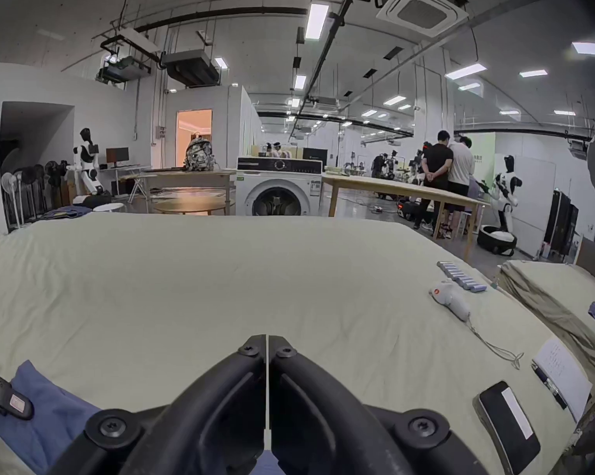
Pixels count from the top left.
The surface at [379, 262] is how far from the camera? The surface at [379, 262] has a depth from the camera of 0.6 m.
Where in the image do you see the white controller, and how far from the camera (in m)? [449, 297], 0.4 m
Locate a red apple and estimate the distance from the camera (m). No red apple in view, so I can't say.
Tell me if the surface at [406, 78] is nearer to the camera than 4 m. no
